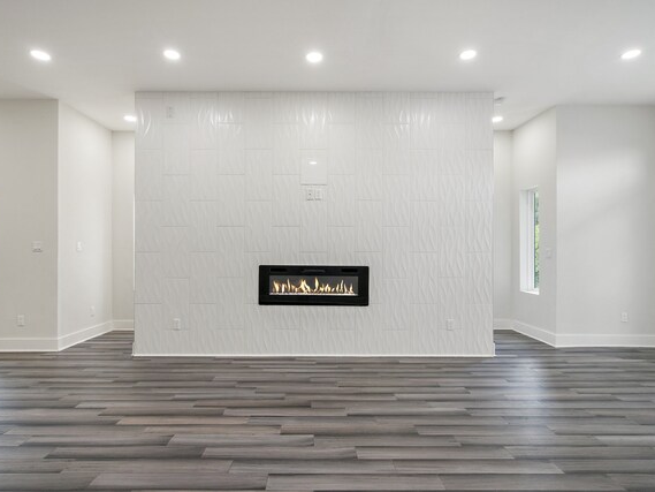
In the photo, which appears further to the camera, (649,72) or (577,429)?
(649,72)

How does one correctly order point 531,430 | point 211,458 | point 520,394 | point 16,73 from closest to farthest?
point 211,458, point 531,430, point 520,394, point 16,73

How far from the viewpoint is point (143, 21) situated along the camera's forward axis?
356 cm

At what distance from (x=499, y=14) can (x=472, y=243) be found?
243 centimetres

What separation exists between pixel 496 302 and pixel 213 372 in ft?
15.0

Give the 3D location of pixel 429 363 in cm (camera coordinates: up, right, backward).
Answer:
(-123, 107, -478)

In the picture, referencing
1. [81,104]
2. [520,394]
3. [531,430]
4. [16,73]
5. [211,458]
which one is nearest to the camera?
[211,458]

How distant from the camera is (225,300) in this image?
16.7 ft

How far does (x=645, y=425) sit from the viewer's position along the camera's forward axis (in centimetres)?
310

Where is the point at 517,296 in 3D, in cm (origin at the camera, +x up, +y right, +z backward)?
(-76, 285, -688)

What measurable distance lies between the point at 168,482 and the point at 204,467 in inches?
8.5

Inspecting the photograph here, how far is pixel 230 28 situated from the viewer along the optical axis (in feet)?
12.2

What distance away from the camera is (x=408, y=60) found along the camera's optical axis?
436cm

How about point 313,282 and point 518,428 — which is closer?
point 518,428

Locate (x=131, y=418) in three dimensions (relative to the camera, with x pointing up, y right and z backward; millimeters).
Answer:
(-1196, -1356, -3108)

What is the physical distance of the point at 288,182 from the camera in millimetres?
5120

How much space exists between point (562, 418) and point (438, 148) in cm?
307

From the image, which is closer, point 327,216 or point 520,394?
point 520,394

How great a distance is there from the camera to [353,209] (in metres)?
5.13

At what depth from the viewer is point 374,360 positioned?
16.2ft

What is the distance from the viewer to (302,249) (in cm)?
512

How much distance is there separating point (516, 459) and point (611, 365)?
2.89 metres

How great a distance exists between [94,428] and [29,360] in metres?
2.57
